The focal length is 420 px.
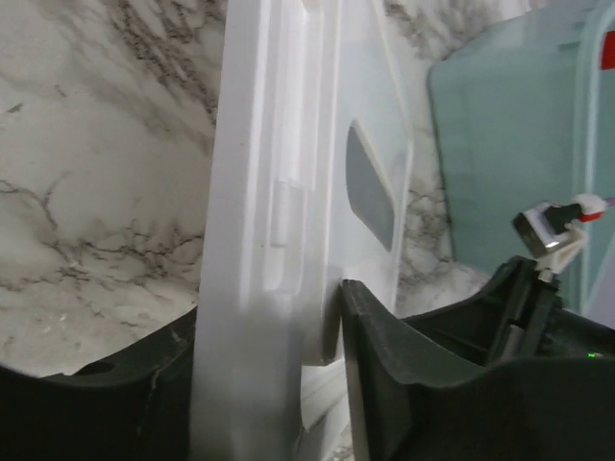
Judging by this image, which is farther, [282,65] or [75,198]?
[75,198]

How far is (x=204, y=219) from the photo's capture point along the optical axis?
248mm

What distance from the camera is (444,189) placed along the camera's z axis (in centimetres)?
46.8

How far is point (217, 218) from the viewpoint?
8.5cm

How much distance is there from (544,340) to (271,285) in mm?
278

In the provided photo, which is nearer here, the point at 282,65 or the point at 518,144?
the point at 282,65

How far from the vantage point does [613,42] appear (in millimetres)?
377

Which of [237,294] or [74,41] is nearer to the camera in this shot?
[237,294]

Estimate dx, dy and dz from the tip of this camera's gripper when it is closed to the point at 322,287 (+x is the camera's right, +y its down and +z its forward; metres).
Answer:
(0.009, -0.004, -0.028)

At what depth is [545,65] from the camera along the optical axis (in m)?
0.317

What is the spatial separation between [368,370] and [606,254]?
52.0cm

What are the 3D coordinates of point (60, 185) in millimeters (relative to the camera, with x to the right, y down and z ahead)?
(-113, -20, 190)

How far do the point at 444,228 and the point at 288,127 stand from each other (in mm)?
418

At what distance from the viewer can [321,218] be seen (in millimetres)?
116

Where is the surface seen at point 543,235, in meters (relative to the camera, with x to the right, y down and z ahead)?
(0.187, 0.004, 0.325)

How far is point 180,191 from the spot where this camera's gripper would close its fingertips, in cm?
11.6

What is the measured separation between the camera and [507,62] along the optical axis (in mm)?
341

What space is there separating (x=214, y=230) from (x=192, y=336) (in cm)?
2.5

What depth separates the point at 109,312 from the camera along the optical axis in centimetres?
21.5

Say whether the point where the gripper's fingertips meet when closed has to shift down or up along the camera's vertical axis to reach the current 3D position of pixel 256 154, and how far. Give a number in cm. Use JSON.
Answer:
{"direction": "up", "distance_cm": 3.6}

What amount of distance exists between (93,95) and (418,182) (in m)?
0.312

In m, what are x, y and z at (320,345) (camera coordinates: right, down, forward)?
(0.004, 0.033, 0.120)

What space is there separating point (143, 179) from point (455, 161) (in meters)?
0.321

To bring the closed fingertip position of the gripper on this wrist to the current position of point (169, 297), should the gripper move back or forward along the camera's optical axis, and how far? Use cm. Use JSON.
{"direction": "forward", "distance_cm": 9.0}

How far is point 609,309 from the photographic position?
72.6cm

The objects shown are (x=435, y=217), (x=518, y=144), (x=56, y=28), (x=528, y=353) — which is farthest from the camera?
(x=435, y=217)

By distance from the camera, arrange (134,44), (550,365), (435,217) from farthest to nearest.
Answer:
1. (435,217)
2. (134,44)
3. (550,365)
